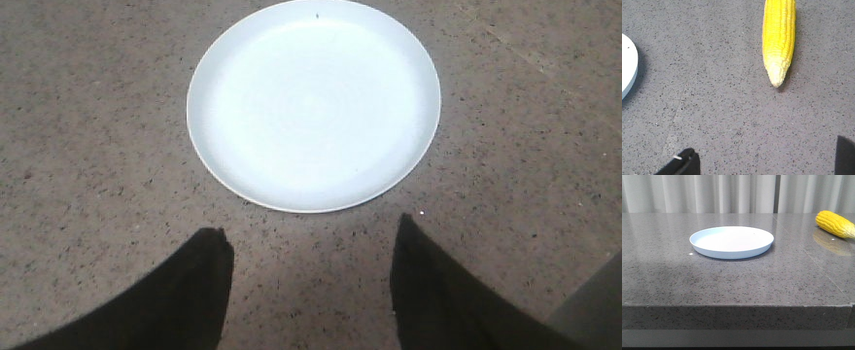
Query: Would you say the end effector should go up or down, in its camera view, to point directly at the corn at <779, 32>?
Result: up
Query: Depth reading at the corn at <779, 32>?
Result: 35.5 centimetres
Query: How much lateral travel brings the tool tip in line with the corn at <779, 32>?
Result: right 1.6 centimetres
